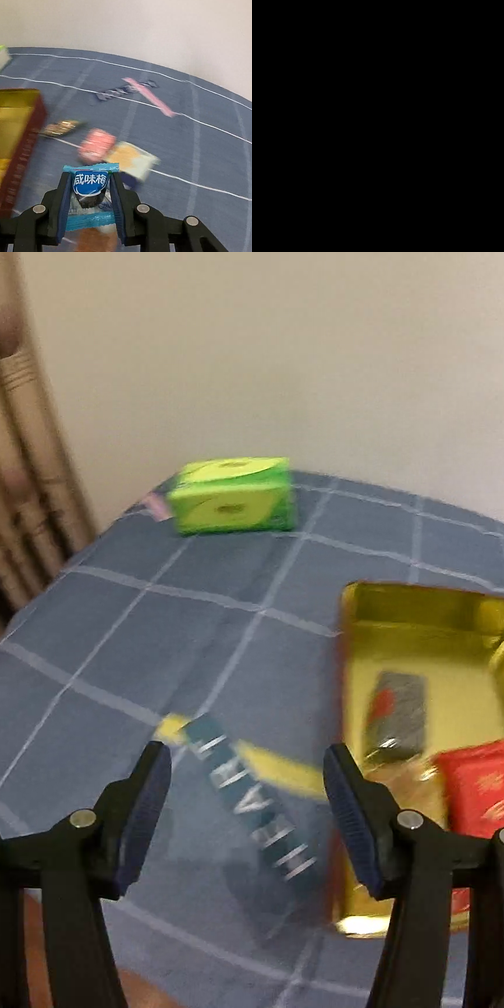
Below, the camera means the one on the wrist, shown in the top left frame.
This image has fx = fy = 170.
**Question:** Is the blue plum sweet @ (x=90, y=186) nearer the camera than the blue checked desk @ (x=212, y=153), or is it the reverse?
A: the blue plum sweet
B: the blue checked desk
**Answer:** A

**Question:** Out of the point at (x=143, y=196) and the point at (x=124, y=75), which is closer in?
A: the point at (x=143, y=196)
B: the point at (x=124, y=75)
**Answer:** A

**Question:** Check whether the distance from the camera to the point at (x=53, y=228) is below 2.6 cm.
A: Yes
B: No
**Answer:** B

